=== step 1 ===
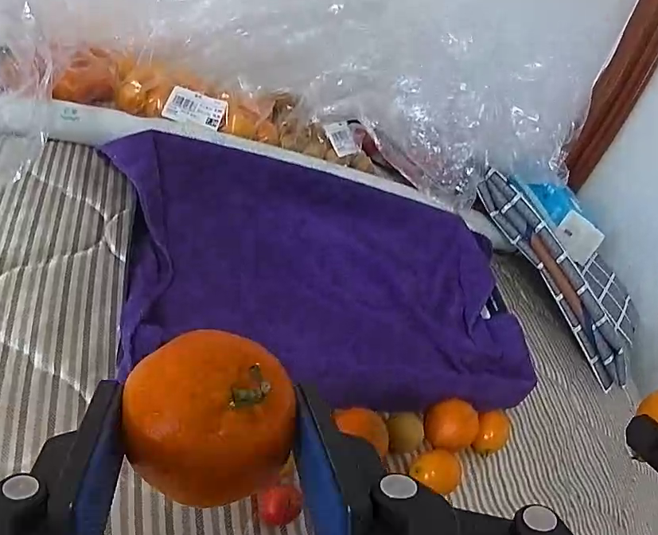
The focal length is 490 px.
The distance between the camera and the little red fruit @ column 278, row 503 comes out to 23.1cm.
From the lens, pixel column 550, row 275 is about 52.6cm away.
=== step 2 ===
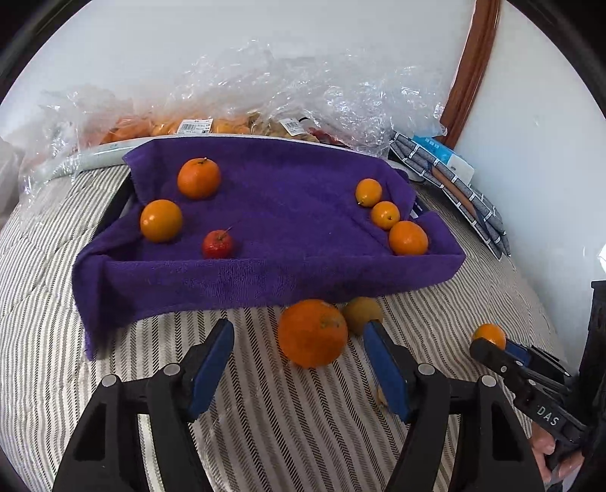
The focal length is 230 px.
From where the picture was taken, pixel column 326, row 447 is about 9.9cm away.
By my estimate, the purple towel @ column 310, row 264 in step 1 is 38.8cm from the camera.
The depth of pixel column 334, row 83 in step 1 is 50.3cm.
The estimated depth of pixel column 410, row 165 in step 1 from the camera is 51.0cm.
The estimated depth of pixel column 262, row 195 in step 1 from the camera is 41.3cm.
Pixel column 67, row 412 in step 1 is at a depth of 22.4cm.
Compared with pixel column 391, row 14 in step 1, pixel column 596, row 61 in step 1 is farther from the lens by 15.8cm.
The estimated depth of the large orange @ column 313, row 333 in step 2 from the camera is 11.8cm.
